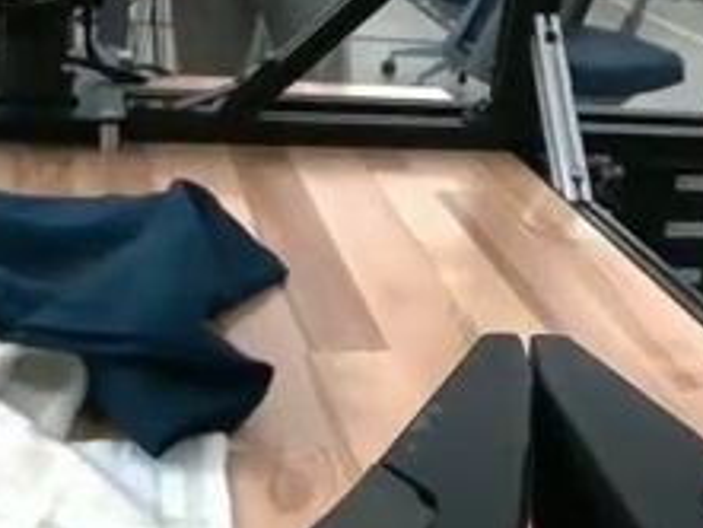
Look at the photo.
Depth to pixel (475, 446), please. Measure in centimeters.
7.8 cm
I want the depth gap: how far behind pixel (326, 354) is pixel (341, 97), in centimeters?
34.2 cm
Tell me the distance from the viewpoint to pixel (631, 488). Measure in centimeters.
7.1 cm
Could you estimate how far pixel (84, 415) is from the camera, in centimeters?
43.2 cm
